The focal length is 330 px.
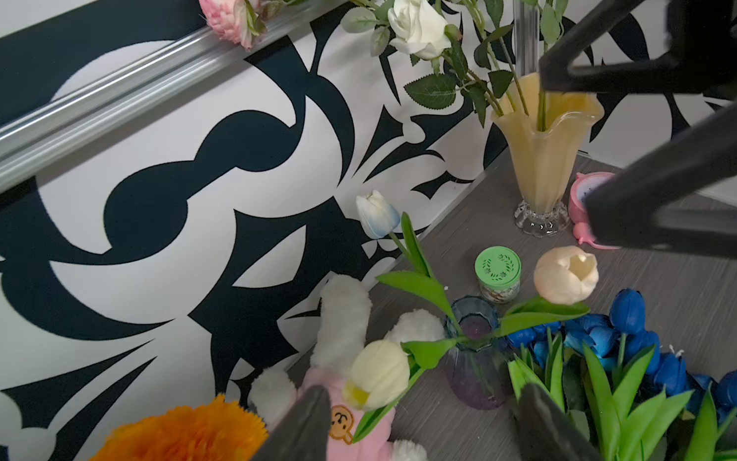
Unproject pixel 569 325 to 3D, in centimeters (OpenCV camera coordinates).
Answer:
(23.1, 10.2, 35.6)

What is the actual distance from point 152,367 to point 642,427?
54.6cm

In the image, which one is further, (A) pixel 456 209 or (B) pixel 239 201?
(A) pixel 456 209

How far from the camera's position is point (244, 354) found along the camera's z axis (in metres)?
0.522

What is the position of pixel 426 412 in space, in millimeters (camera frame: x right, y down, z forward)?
(79, 222, 439)

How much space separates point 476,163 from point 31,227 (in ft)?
2.122

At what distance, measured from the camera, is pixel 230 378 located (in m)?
0.523

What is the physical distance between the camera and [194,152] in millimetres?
386

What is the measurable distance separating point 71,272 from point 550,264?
0.429 meters

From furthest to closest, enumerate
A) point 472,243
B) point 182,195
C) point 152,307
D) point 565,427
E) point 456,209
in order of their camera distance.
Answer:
point 456,209 → point 472,243 → point 152,307 → point 182,195 → point 565,427

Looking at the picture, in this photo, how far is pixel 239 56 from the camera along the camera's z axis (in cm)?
33.7

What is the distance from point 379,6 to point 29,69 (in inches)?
11.08

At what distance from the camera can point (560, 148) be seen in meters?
0.406

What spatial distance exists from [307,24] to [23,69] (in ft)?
0.806

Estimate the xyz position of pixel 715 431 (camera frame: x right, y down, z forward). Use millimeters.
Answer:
(324, 177, 272)

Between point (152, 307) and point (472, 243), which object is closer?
point (152, 307)

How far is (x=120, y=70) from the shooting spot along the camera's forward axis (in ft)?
1.029

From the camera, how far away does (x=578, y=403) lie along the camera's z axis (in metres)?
0.339

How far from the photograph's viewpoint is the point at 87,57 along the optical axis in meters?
0.307

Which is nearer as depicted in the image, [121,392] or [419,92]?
[419,92]

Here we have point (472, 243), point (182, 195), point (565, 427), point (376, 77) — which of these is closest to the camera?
point (565, 427)

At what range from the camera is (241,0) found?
26.9 cm

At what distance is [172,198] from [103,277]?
0.096 meters
